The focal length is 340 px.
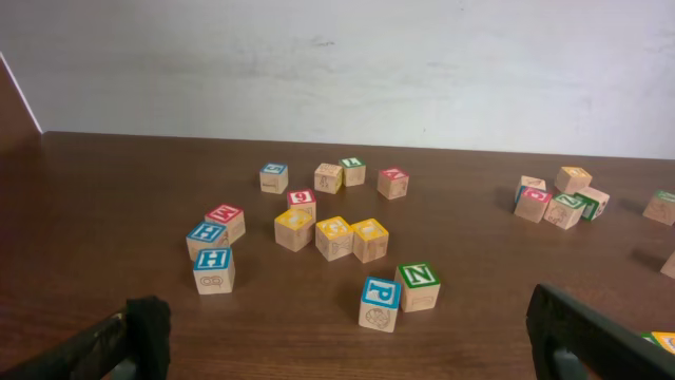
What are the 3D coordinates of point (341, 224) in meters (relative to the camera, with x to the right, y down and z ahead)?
(0.004, 0.036, 0.364)

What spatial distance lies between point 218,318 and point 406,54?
18.33 inches

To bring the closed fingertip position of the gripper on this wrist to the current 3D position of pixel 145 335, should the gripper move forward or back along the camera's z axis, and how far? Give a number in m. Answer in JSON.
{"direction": "back", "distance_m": 0.017}

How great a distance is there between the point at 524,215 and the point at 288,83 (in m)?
0.412

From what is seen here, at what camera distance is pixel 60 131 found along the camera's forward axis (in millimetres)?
636

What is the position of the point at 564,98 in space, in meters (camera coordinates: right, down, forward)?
(0.382, -0.155, 0.571)

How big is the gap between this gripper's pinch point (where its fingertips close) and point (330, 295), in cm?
23.4

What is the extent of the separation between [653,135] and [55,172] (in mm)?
980

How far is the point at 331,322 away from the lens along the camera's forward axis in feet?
0.966

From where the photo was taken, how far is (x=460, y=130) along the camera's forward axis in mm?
607

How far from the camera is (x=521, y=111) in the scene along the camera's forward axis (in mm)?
585

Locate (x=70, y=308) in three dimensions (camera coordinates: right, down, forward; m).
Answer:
(-0.233, 0.103, 0.295)

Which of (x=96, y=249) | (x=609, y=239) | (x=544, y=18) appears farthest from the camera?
(x=544, y=18)

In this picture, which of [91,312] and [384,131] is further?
[384,131]

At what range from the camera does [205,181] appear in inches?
19.38

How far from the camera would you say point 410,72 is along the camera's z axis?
0.560 meters

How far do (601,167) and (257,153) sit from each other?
23.18 inches

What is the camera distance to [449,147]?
62.4cm

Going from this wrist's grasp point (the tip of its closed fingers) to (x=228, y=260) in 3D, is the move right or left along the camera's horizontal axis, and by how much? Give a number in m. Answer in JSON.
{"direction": "left", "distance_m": 0.098}

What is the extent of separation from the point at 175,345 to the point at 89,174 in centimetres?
36.1

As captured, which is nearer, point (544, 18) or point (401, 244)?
point (401, 244)

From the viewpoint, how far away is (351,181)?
0.492m

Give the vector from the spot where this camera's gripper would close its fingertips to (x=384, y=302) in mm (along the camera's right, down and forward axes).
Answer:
(39, 56, 181)

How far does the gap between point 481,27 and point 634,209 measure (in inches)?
13.33

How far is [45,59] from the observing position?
0.570 metres

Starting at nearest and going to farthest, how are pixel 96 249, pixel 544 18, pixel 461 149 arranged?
pixel 96 249 < pixel 544 18 < pixel 461 149

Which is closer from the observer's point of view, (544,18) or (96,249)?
(96,249)
